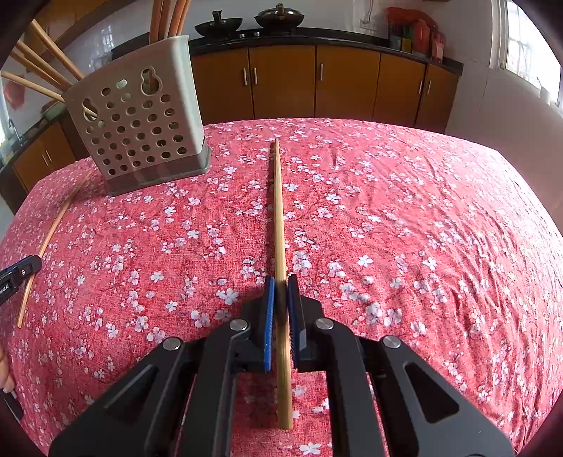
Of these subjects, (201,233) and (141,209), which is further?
(141,209)

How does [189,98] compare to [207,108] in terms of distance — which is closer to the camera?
[189,98]

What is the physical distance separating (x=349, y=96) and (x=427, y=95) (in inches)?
25.19

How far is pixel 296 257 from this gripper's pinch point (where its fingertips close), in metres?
0.025

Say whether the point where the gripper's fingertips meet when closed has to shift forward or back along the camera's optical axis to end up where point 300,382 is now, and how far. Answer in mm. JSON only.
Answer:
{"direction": "back", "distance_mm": 36}

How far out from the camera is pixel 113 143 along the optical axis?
0.520 ft

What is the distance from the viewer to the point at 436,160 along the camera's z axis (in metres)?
0.237

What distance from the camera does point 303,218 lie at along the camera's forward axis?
169 millimetres

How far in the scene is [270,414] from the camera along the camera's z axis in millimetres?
82

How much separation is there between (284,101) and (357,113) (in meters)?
0.495

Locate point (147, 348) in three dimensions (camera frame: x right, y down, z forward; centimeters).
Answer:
(-8.3, 7.5, 10.2)

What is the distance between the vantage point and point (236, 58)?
0.921m

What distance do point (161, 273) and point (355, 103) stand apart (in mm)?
1466

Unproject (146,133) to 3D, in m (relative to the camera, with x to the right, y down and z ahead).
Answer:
(-0.128, -0.091, 0.163)

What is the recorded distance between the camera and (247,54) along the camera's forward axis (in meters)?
0.908

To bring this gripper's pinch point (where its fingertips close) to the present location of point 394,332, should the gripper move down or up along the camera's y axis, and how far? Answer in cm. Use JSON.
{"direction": "down", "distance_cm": 2.6}

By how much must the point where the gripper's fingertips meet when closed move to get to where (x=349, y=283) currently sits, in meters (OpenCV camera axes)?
(0.043, -0.001, 0.001)

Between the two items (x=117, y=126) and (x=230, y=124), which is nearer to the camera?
(x=117, y=126)

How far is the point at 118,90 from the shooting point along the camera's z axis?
11.9cm

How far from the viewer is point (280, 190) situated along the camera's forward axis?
0.608 ft

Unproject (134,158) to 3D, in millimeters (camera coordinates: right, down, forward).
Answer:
(-152, -73, 180)

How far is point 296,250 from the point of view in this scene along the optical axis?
0.491 feet

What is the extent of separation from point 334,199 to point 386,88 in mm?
1436

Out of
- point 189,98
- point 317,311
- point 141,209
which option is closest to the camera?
point 317,311

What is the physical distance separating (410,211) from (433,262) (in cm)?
5.6

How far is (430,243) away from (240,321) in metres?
0.156

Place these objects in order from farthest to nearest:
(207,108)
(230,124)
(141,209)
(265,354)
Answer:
(207,108)
(230,124)
(141,209)
(265,354)
